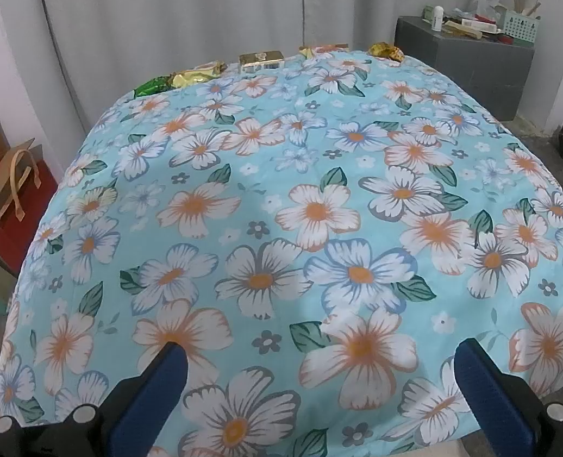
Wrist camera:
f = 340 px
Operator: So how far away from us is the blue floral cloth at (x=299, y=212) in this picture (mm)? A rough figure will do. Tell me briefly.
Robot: The distance from the camera to the blue floral cloth at (x=299, y=212) is 269 millimeters.
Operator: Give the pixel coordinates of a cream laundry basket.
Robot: I'd need a view that shows the cream laundry basket, and this one doesn't.
